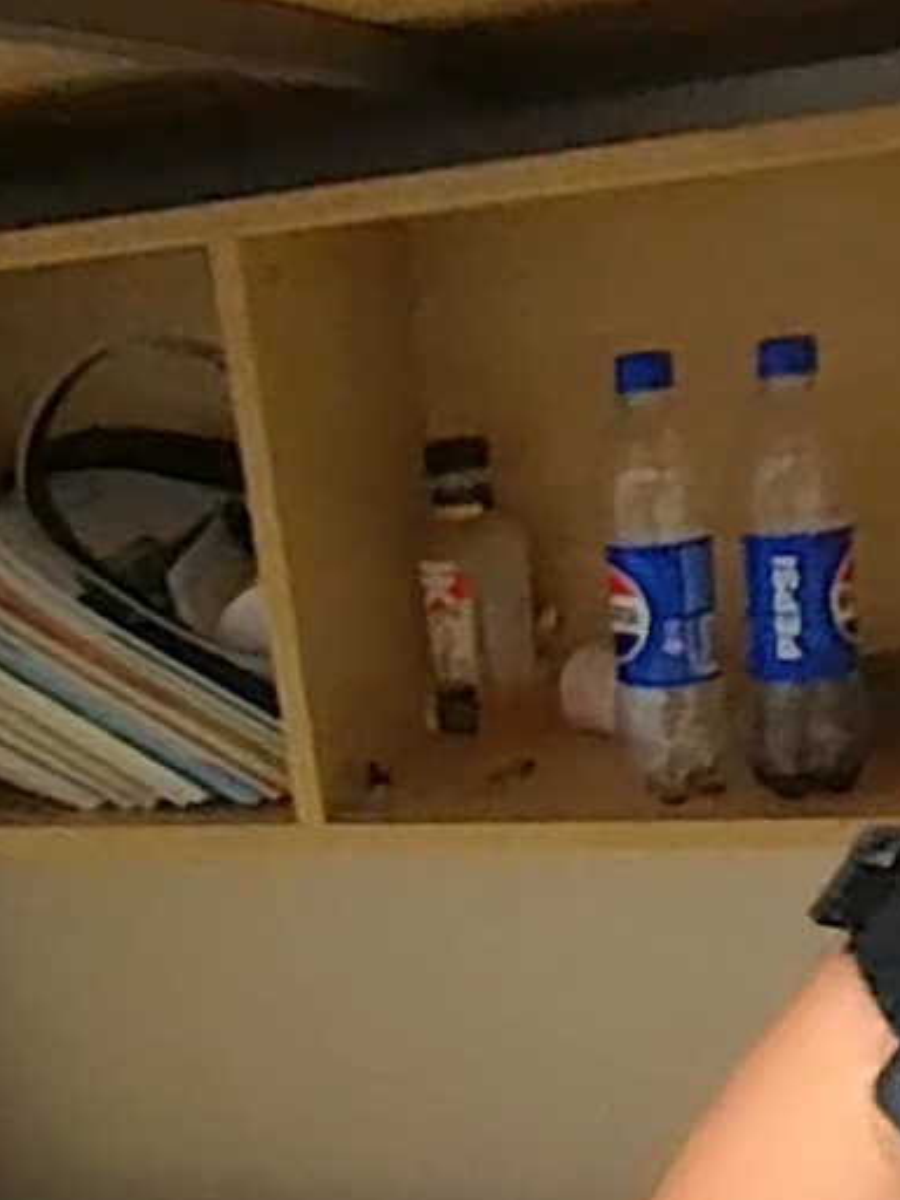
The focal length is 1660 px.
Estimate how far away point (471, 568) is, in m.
1.013
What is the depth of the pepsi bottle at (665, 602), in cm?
88.0
